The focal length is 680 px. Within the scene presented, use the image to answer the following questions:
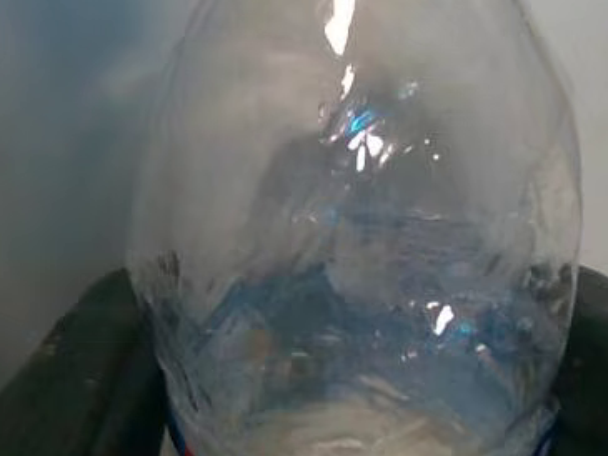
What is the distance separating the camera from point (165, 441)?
76mm

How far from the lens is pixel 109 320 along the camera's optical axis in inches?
2.83

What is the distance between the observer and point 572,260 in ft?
0.25

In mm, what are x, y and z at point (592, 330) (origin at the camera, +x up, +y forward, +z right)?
(-11, 72, 30)

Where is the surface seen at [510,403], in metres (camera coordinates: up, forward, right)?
(-0.018, 0.071, 0.022)

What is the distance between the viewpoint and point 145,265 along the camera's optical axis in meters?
0.08

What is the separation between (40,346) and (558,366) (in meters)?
0.06

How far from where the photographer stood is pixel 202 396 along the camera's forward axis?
71 millimetres

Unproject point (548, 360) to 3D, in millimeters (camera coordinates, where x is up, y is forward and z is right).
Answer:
(-14, 73, 26)

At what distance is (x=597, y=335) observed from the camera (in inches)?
2.79

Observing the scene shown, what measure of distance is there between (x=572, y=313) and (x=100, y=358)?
5.0cm

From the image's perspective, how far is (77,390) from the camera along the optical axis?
63 mm

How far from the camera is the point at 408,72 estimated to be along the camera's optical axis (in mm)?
69

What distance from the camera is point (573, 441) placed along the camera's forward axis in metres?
0.07
